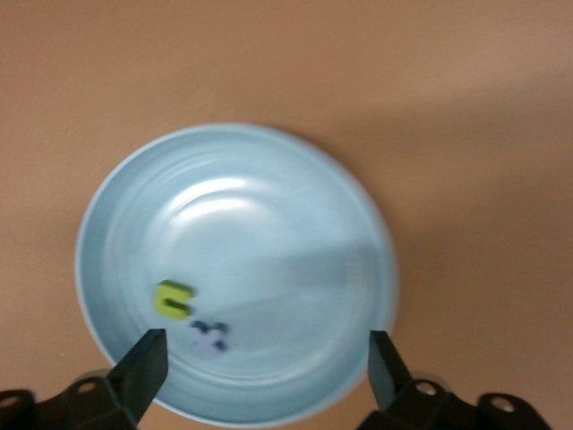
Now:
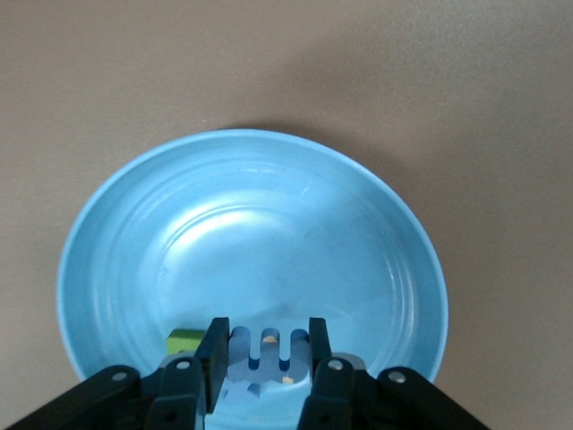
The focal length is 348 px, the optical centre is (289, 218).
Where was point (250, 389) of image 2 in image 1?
[214, 344]
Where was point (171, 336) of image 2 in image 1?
[161, 284]
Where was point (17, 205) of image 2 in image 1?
[64, 147]
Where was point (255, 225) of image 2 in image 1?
[252, 209]
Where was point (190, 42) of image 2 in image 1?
[237, 55]
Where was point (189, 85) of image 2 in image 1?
[228, 87]
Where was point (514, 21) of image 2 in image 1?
[486, 103]
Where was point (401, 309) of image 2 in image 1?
[351, 305]
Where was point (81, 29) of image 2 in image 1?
[156, 24]
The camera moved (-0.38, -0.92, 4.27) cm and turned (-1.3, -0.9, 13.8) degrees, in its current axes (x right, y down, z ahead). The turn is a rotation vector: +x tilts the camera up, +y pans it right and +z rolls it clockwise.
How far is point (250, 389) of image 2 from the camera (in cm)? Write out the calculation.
Match in image 1: (214, 344)
Lens distortion: small
With the camera's turn undone = (214, 344) rotated by (1.3, 0.9, -13.8) degrees = (251, 348)
Shift in y = 348 − 389 = -41 px
Pixels from centre = 348 − 218 = 130 px
Depth = (focal length × move down − pixels from centre × move ahead) ÷ shift = (348 × (-0.92) − 130 × 4.27) ÷ (-41) = (-320.16 − 555.1) ÷ (-41) = -875.26 ÷ (-41) = 21.3 cm
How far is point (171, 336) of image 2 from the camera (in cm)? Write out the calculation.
Match in image 1: (161, 284)
Lens distortion: small
With the camera's turn undone = (161, 284) rotated by (1.3, 0.9, -13.8) degrees = (186, 303)
Shift in y = 303 − 336 = -33 px
Pixels from centre = 303 − 218 = 85 px
Depth = (focal length × move down − pixels from centre × move ahead) ÷ shift = (348 × (-0.92) − 85 × 4.27) ÷ (-33) = (-320.16 − 362.95) ÷ (-33) = -683.11 ÷ (-33) = 20.7 cm
